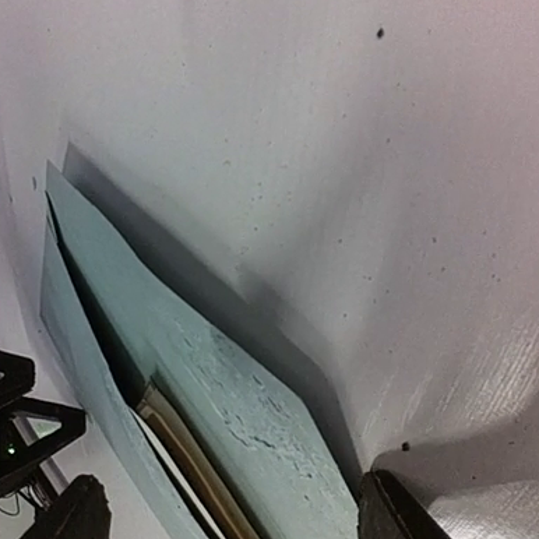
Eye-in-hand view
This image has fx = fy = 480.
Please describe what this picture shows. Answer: A pale blue-green, folded or open item with a brown and white strip inside it rests on a light, speckled surface, with dark gripper parts visible at the edges of the view.
aligned with the point @ [205, 479] within 20 millimeters? Answer in JSON. Answer: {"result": false}
Does the TCP fall short of the point @ [205, 479] after 20 millimeters along its heading? Answer in JSON. Answer: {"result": true}
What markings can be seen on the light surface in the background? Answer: It is scattered with small dark specks.
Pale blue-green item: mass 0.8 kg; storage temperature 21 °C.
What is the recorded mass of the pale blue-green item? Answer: 0.8 kg
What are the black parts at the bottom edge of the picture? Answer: Parts of a gripper
